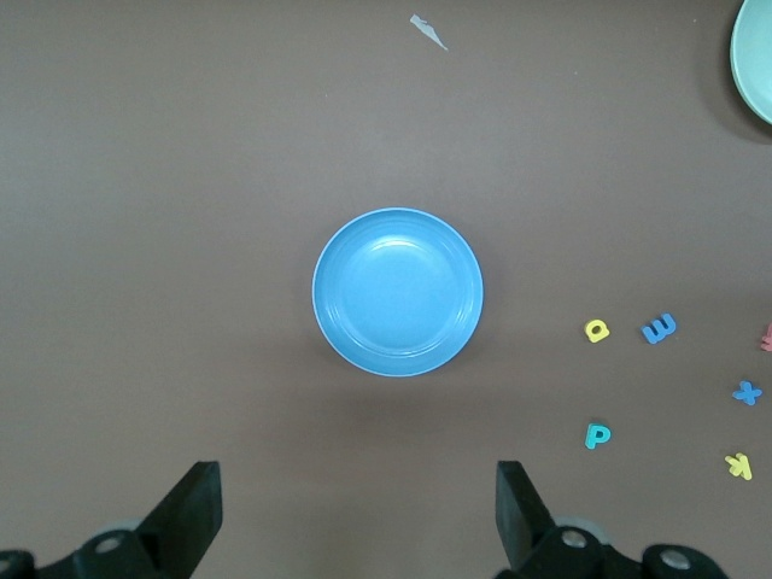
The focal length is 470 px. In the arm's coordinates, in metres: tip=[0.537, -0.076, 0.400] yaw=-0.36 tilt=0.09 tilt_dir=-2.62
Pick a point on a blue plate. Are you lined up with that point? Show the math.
Blue plate: at (398, 292)
Spot straight below the gripper: (399, 295)
Offset right in the image ≈ -0.001 m
Offset up in the image ≈ 0.003 m
Image right, in the arm's axes = (cos(yaw), sin(yaw)) = (cos(-0.36), sin(-0.36)) = (0.936, -0.352)
Image up, in the arm's axes = (-sin(yaw), cos(yaw)) = (0.352, 0.936)
Move = offset right · image right + offset up · image up = -0.001 · (0.936, -0.352) + 0.003 · (0.352, 0.936) = (0.000, 0.003) m
Goal = tip + move = (0.537, -0.076) + (0.000, 0.003) = (0.537, -0.073) m
Length of the move = √(0.000² + 0.003²) = 0.003 m
Lined up (within 0.02 m)? 0.003 < 0.02, so yes
